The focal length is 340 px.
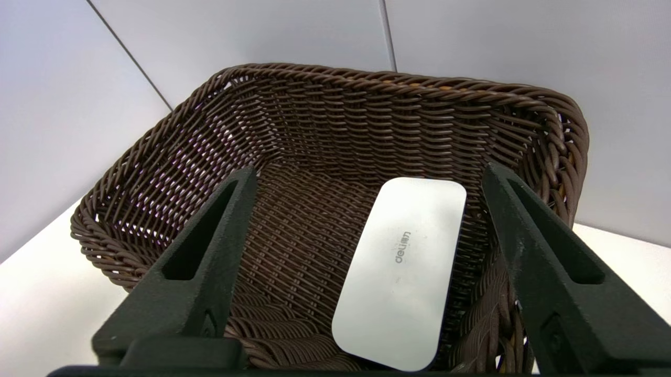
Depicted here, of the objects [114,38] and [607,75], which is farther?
[114,38]

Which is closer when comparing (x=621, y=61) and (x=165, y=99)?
(x=621, y=61)

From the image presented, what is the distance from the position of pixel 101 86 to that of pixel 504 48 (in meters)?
0.482

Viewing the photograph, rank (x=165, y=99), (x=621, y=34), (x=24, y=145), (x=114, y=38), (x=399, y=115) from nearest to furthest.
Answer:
(x=621, y=34)
(x=399, y=115)
(x=24, y=145)
(x=114, y=38)
(x=165, y=99)

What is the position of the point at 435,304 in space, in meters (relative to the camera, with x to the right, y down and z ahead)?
(0.054, 0.063, 0.186)

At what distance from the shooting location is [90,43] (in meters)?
0.423

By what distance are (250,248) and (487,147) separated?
20.4cm

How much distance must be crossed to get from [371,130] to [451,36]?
88 mm

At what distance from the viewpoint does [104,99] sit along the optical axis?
1.478 ft

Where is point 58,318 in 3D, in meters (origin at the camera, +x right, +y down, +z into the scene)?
(-0.267, 0.122, 0.321)

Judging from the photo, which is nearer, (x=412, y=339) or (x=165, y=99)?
(x=412, y=339)

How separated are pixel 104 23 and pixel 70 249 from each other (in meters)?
0.284

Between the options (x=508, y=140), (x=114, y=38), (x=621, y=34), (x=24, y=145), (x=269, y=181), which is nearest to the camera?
(x=621, y=34)

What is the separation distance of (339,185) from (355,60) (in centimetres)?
11.3

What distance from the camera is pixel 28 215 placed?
421mm

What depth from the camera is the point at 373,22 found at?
0.725ft

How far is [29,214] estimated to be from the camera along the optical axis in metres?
0.420

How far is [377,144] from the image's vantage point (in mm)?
271

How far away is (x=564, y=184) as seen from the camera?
5.90 inches

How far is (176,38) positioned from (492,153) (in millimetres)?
345

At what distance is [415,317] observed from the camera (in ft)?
0.606

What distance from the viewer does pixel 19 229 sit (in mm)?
417

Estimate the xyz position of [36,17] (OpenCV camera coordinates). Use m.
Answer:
(-0.337, -0.195, 0.378)
